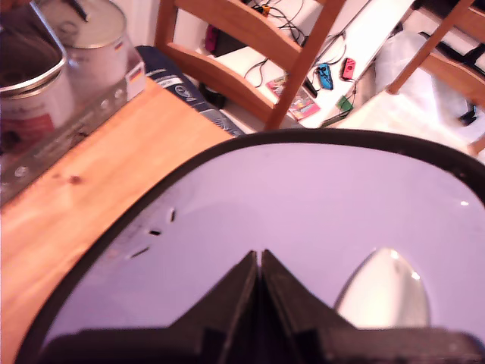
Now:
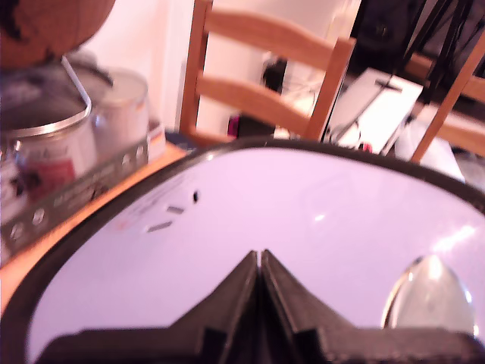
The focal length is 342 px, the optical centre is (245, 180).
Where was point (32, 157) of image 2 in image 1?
[7, 116]
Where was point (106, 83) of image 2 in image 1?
[79, 16]
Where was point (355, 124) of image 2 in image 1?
[342, 36]
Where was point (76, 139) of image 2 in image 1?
[52, 92]
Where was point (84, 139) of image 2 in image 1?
[60, 90]
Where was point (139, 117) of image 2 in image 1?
[118, 58]
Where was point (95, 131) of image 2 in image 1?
[71, 75]
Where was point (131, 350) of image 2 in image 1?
on the gripper
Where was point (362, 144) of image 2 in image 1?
[346, 59]
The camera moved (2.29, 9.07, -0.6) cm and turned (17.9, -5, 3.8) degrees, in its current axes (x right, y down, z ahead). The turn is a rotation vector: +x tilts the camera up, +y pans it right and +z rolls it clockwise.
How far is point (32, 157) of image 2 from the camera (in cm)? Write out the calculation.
Same point in image 1: (7, 116)
Lens distortion: small
Without the rotation = (7, 116) rotated by (-17.9, 5, -3.8) degrees = (49, 238)
Shift in y = 238 - 157 = 81 px
Pixels from centre = 238 - 180 = 58 px
Depth = (focal length * move down - pixels from centre * move ahead) / shift = (342 * 9.07 - 58 * (-0.6)) / 81 = (3101.94 - (-34.8)) / 81 = 3136.74 / 81 = 38.7 cm
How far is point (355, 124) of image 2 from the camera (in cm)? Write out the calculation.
Same point in image 1: (342, 36)
Lens distortion: small
Without the rotation = (342, 36) rotated by (-17.9, 5, -3.8) degrees = (360, 142)
Shift in y = 142 - 124 = 18 px
Pixels from centre = 142 - 180 = -38 px
Depth = (focal length * move down - pixels from centre * move ahead) / shift = (342 * 9.07 - (-38) * (-0.6)) / 18 = (3101.94 - 22.8) / 18 = 3079.14 / 18 = 171.1 cm
